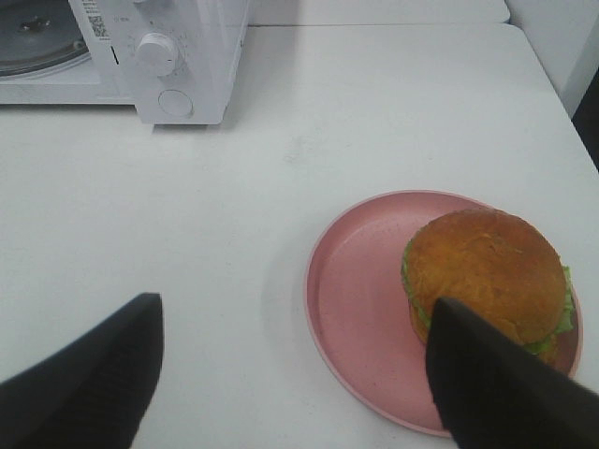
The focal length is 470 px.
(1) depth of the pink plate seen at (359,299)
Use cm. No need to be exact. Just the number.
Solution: 38
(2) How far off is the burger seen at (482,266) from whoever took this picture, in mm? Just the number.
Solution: 285
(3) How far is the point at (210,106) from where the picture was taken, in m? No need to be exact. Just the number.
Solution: 0.50
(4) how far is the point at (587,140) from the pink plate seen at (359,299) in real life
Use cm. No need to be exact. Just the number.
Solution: 37
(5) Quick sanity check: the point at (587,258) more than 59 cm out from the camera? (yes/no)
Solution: No.
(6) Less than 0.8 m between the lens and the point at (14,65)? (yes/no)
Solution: Yes.
